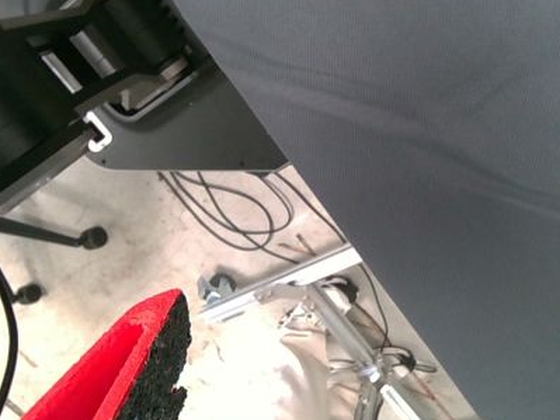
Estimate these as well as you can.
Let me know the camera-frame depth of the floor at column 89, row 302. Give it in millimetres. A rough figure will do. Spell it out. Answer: One thousand eight hundred sixty-four millimetres.
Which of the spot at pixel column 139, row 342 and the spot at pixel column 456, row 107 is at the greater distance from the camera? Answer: The spot at pixel column 456, row 107.
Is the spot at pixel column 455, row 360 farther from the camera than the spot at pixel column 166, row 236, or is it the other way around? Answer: The spot at pixel column 166, row 236.
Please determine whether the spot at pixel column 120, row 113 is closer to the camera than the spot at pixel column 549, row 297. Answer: No.
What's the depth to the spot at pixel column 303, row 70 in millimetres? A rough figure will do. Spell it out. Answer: Two hundred twenty-one millimetres.
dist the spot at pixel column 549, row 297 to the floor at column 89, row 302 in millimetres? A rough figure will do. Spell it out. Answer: One thousand eight hundred five millimetres.
